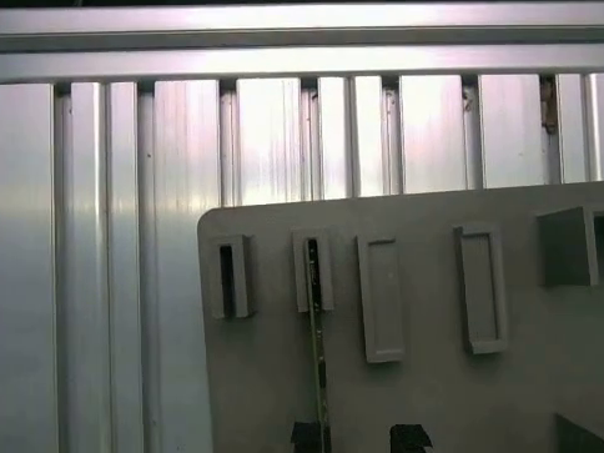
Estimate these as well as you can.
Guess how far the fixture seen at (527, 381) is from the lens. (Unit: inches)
The estimated depth of the fixture seen at (527, 381) from the camera is 8.8 inches.
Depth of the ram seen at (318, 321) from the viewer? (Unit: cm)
Relative to the camera, the ram seen at (318, 321) sits at a depth of 22.2 centimeters.
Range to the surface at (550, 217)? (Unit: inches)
The range from the camera to the surface at (550, 217) is 8.6 inches.
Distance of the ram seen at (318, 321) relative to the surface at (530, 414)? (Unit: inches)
The ram seen at (318, 321) lies at a distance from the surface at (530, 414) of about 4.3 inches.
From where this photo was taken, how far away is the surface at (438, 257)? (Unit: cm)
The range from the camera to the surface at (438, 257) is 22.7 centimeters.
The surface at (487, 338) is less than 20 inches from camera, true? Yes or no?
yes
